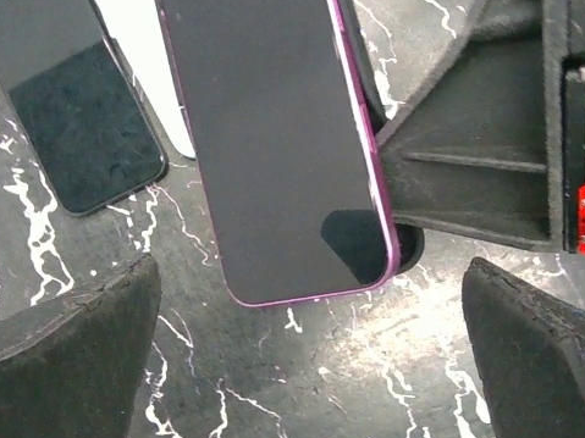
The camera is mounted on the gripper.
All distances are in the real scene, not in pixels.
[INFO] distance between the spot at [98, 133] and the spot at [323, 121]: 0.197 m
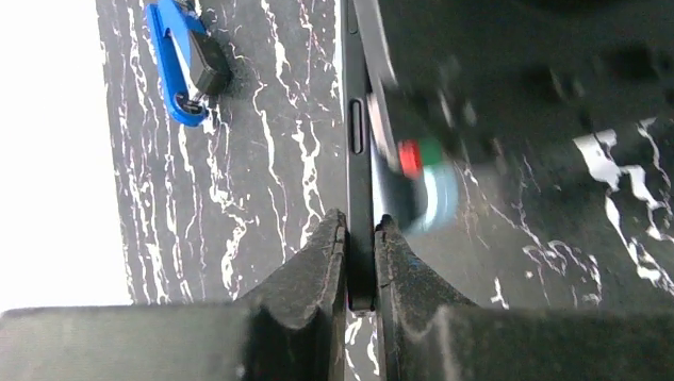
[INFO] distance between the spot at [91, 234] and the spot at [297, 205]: 0.406 m
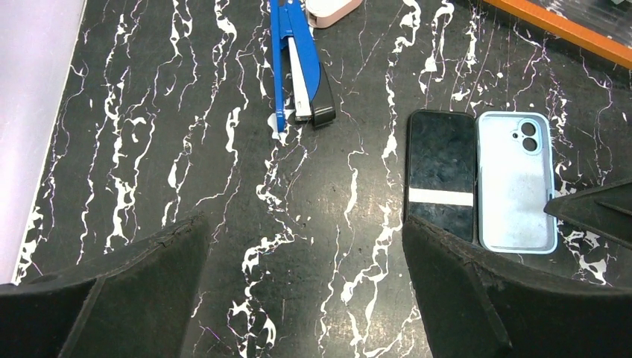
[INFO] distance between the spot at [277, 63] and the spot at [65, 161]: 0.263 m
